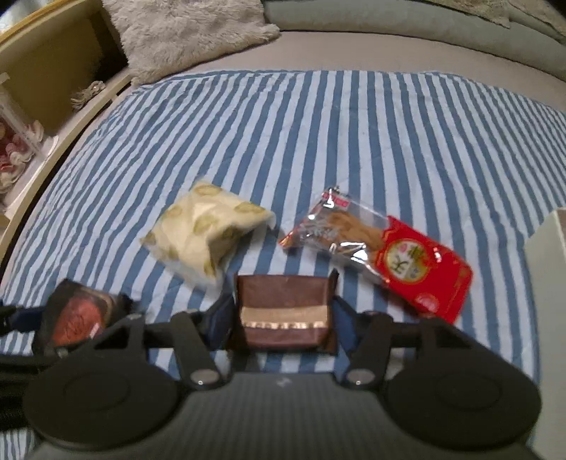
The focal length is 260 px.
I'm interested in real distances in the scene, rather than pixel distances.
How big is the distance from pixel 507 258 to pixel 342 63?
1.315ft

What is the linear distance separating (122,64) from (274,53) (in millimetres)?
542

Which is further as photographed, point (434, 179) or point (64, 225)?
point (64, 225)

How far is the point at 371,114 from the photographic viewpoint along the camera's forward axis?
26.5cm

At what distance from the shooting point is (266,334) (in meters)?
0.12

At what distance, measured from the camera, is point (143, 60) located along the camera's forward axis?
0.41 m

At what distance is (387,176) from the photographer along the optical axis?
21.6 centimetres

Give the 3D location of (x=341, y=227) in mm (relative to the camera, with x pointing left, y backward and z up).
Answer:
(-39, -177, 8)

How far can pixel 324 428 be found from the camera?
4.1cm

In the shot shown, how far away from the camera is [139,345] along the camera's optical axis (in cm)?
6.7

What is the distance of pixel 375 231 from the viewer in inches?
6.58

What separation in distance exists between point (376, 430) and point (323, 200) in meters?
0.17

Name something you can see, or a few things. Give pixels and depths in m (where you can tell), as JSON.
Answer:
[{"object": "black packet", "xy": [78, 315], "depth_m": 0.127}, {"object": "gold band", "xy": [284, 316]}]

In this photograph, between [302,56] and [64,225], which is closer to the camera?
[64,225]

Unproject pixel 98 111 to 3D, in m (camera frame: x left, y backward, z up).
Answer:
(0.405, -0.418, 0.281)

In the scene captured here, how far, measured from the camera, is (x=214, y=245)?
0.18 meters

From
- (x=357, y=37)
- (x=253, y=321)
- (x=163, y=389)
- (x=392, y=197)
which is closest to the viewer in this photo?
(x=163, y=389)

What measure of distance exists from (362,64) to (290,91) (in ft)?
0.58
